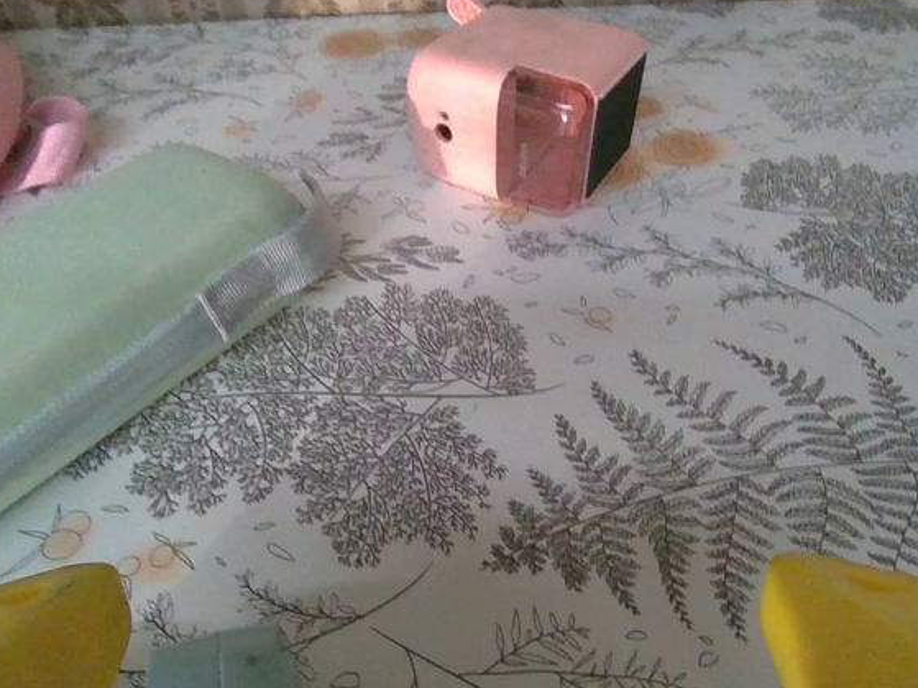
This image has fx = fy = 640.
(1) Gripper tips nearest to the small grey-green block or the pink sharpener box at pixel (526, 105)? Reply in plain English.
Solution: The small grey-green block is nearer.
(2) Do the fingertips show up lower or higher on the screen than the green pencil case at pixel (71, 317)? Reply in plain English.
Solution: The fingertips are lower in the picture.
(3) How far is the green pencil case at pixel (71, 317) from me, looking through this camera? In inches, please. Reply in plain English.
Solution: About 7.0 inches.
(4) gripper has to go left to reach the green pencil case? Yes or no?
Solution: Yes.
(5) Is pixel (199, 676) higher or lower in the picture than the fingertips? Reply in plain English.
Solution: In the picture, pixel (199, 676) appears lower than the fingertips.
